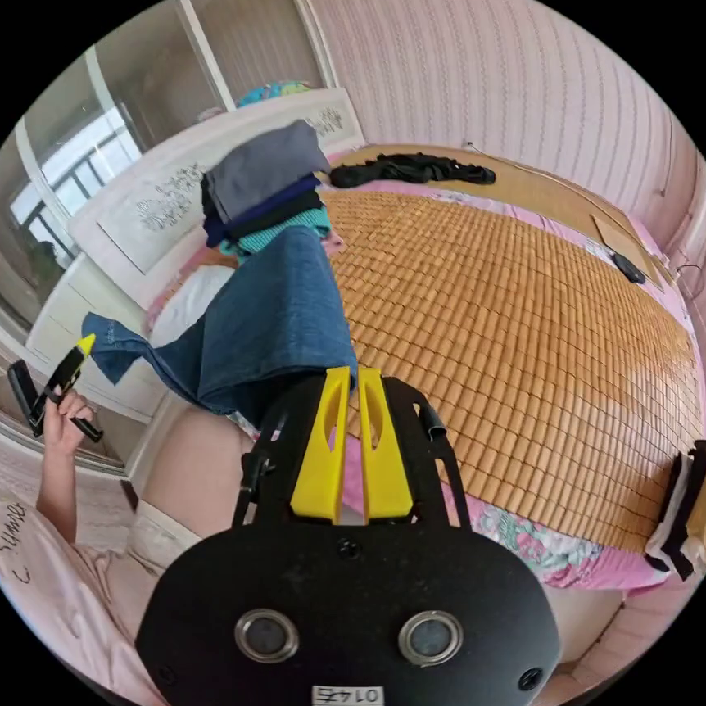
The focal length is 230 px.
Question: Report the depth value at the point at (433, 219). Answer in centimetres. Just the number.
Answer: 61.1

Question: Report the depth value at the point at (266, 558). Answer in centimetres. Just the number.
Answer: 3.7

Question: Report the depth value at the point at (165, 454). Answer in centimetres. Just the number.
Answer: 30.7

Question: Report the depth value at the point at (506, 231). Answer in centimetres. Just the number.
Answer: 54.0

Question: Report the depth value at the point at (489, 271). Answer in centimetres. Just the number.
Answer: 47.0

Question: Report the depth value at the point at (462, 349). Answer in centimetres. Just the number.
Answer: 38.5

